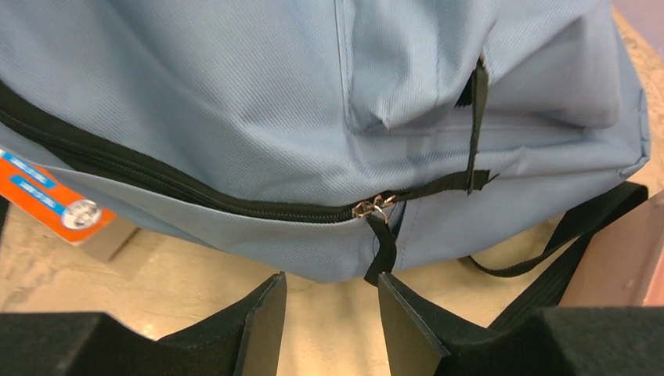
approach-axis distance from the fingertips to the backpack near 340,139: 3.5 cm
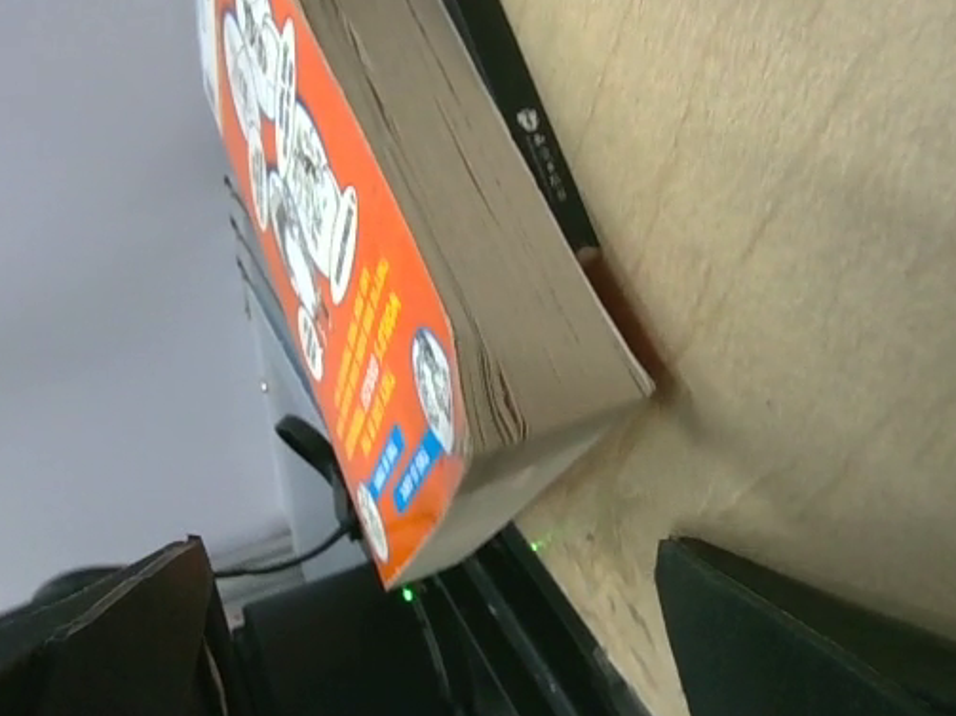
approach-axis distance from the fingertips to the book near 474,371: 1.0 cm
